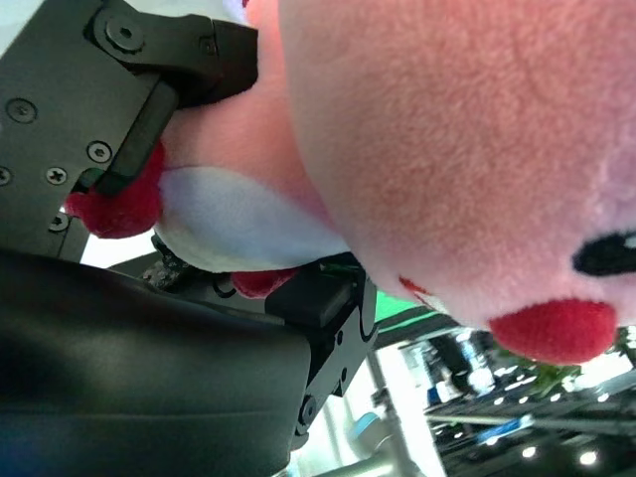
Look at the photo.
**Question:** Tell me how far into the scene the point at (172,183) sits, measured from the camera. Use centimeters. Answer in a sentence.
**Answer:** Looking through the camera, the point at (172,183) is about 8.3 cm away.

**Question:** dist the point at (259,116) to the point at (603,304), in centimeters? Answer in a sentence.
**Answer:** Between the point at (259,116) and the point at (603,304), the distance is 9.2 cm.

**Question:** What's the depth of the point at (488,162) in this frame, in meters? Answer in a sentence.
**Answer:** The point at (488,162) sits 0.088 m from the camera.

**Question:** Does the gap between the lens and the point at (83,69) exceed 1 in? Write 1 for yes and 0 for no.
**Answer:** 1

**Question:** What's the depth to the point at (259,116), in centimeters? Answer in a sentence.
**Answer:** The point at (259,116) has a depth from the camera of 8.0 cm.

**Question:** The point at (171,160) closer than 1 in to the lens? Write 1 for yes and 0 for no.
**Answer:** 0

